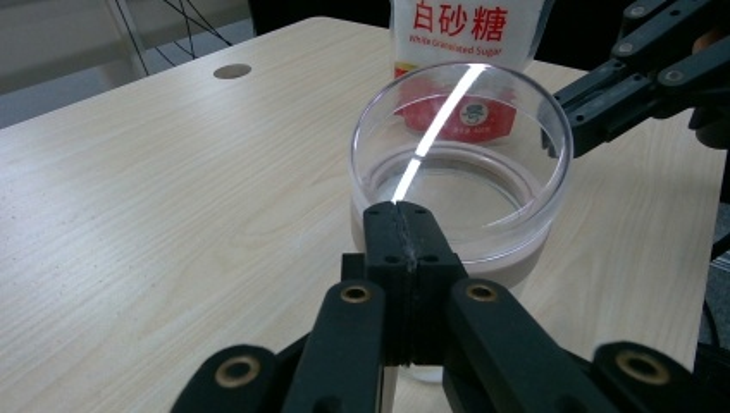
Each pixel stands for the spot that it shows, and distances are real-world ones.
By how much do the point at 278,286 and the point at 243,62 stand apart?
394mm

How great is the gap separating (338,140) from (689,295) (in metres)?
0.284

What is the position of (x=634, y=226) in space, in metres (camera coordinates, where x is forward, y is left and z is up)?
(0.264, -0.194, -0.015)

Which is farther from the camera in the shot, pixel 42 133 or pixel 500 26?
pixel 42 133

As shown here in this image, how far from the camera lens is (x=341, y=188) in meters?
0.305

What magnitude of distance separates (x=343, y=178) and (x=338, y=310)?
25.2 cm

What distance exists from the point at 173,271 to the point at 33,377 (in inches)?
3.30

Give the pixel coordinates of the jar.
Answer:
(460, 183)

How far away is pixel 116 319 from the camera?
0.716 feet

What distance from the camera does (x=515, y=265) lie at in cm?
11.0

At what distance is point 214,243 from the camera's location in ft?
0.860

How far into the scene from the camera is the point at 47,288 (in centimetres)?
23.5

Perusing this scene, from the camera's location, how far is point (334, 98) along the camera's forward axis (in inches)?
16.88

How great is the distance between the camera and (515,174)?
0.514 feet

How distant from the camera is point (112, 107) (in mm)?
420

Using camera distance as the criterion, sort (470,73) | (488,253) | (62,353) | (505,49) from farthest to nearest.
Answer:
(505,49) > (62,353) > (470,73) > (488,253)

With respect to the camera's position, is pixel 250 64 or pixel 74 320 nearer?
pixel 74 320

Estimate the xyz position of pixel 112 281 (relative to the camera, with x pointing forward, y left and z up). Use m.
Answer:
(0.239, 0.162, -0.049)
